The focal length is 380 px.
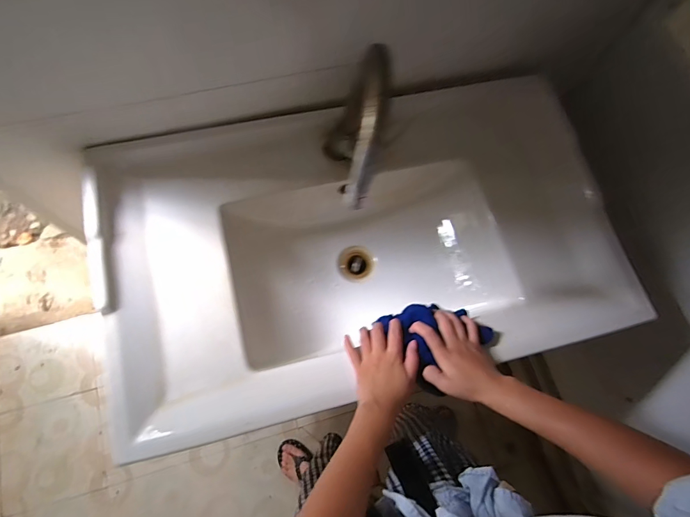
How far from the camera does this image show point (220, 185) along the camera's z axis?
63.3 centimetres

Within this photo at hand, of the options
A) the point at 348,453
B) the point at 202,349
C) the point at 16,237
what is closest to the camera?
the point at 348,453

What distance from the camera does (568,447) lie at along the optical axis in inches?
15.97

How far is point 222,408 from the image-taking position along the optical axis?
52.4 centimetres

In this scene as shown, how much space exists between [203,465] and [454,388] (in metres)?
1.003

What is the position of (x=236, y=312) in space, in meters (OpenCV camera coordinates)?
(-0.164, 0.082, 0.564)

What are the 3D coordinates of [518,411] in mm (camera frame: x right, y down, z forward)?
(203, 181, 444)

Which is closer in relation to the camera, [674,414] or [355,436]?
[355,436]

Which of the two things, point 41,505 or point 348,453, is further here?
point 41,505

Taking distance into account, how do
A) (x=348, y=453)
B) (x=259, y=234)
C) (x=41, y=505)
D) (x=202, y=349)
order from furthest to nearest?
1. (x=41, y=505)
2. (x=259, y=234)
3. (x=202, y=349)
4. (x=348, y=453)

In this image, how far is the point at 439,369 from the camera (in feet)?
1.640

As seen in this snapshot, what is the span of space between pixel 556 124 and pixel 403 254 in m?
0.349

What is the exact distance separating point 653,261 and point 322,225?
2.051 feet

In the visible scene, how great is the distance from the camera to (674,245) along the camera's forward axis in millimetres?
681

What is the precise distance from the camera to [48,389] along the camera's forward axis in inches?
47.00

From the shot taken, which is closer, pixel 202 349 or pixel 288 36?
pixel 202 349

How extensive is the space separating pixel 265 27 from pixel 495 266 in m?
0.572

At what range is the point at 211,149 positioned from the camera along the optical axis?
644 mm

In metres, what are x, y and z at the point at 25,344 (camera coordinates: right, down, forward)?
(-1.019, 0.277, 1.176)

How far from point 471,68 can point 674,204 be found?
1.481 ft

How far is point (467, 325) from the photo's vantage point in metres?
0.555

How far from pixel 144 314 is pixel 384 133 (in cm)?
45.0

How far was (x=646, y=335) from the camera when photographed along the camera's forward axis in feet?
2.468
